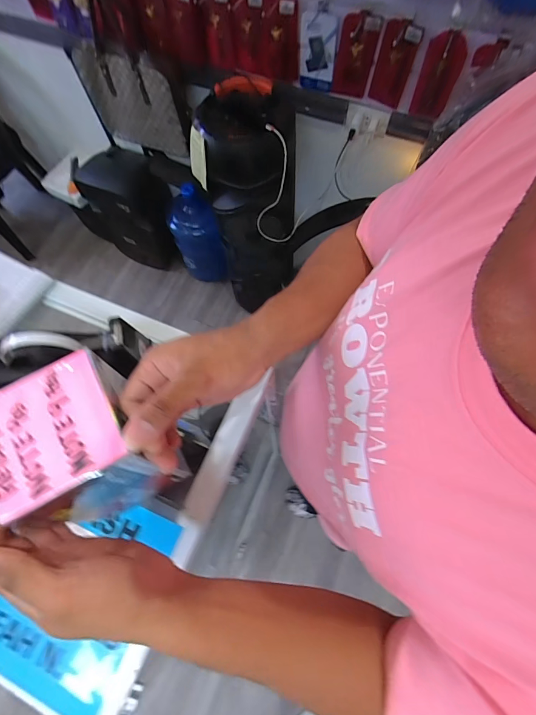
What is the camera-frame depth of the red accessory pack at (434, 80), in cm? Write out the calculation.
Edges: (454, 29), (426, 119)
Actual size across the line of sight ≈ 22.2 cm
Apparent size = √((454 − 426)² + (119 − 29)²) = 94 px
Focal length ≈ 340 px
Depth = focal length × actual size / apparent size = 340 × 22.2 / 94 = 80.3 cm
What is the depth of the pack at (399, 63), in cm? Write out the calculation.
Edges: (408, 19), (379, 103)
Actual size across the line of sight ≈ 21.7 cm
Apparent size = √((408 − 379)² + (103 − 19)²) = 89 px
Depth = focal length × actual size / apparent size = 340 × 21.7 / 89 = 82.9 cm
